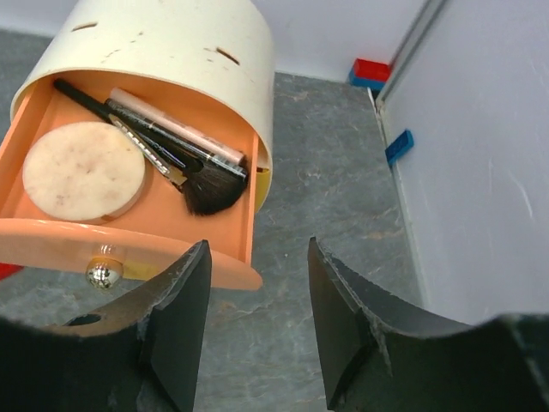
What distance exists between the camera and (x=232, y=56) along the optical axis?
30.8cm

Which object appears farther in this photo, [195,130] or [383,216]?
[383,216]

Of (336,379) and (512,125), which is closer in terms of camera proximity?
(336,379)

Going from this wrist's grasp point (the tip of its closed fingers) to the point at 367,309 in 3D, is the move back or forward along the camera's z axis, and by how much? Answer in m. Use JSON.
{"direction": "back", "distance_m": 0.069}

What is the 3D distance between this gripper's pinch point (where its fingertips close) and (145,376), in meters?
0.087

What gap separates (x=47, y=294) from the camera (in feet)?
1.315

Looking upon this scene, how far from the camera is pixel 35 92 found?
0.285m

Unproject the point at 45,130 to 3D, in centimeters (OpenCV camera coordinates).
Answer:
(-18.7, -6.1, 29.5)

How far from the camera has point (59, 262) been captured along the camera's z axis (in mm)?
243

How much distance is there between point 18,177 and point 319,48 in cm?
55.4

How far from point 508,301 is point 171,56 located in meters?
0.426

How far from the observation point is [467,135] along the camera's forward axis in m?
0.509

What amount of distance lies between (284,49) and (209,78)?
442 millimetres

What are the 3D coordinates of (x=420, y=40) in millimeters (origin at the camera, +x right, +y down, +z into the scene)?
(247, -280, 633)

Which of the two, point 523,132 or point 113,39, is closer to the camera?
point 113,39

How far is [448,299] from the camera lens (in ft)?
1.690

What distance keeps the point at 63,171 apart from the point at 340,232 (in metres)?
0.365

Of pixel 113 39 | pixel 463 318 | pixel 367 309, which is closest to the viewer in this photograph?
pixel 367 309

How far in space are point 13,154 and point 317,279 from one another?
26.2 cm

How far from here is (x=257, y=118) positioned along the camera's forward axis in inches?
11.97

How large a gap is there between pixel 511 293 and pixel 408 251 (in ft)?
0.478

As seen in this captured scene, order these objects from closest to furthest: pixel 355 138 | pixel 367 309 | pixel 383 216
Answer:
1. pixel 367 309
2. pixel 383 216
3. pixel 355 138

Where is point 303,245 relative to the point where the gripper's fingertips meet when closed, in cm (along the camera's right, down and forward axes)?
(4.5, 3.7, 35.5)

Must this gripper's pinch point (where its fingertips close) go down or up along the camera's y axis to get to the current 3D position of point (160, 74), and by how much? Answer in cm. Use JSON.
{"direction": "up", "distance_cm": 11.0}

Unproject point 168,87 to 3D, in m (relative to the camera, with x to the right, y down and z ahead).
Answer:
(-0.093, -0.104, 0.323)

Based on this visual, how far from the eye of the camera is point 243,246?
28.0 cm

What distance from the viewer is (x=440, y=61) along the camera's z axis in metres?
0.584
